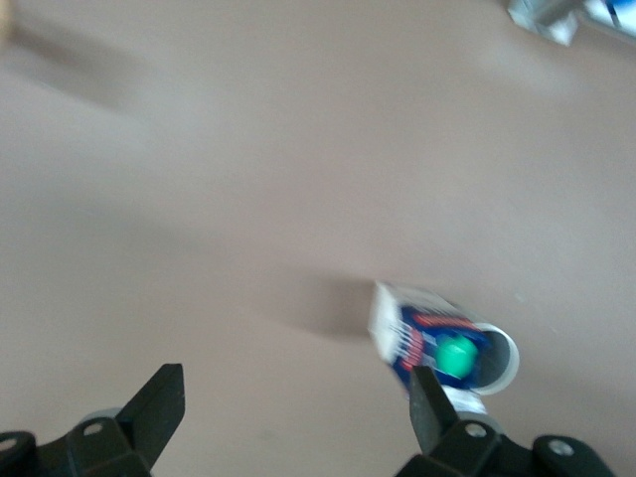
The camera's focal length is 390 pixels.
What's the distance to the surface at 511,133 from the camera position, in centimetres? About 50.8 cm.
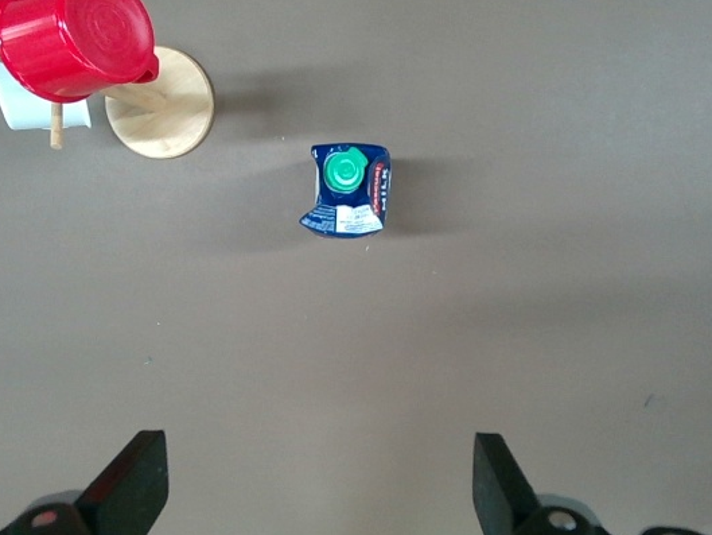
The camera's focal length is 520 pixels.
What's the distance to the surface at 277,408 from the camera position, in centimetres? About 66.0 cm.
